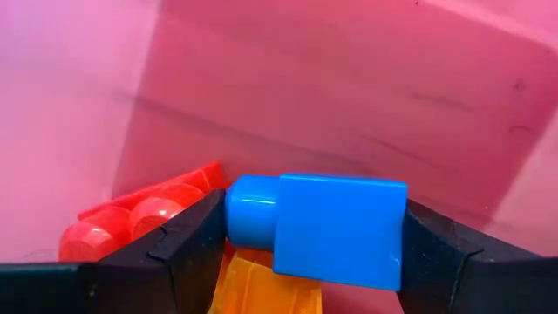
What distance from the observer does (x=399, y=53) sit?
11.4 centimetres

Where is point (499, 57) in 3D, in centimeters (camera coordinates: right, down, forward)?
(8.6, -3.9, 11.0)

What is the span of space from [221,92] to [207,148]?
26mm

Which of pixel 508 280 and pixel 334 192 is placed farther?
pixel 334 192

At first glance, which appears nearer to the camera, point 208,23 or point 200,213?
point 200,213

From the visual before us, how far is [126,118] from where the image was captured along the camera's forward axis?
13.4 centimetres

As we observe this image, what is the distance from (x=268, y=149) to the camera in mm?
128

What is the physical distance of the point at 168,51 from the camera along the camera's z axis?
126 mm

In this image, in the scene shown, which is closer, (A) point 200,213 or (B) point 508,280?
(B) point 508,280

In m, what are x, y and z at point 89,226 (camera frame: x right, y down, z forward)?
(-0.071, 0.026, 0.105)

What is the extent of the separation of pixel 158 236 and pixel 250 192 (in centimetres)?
3.4

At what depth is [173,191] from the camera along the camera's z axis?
109 millimetres

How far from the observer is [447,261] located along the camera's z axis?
6.8 centimetres

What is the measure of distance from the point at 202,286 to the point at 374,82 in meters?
0.098

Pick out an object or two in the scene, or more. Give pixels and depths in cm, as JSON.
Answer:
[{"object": "blue brick", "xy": [336, 228], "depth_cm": 8.5}]

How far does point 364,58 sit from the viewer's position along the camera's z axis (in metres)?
0.116

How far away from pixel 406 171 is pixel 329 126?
3.9 cm

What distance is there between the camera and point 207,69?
125 mm
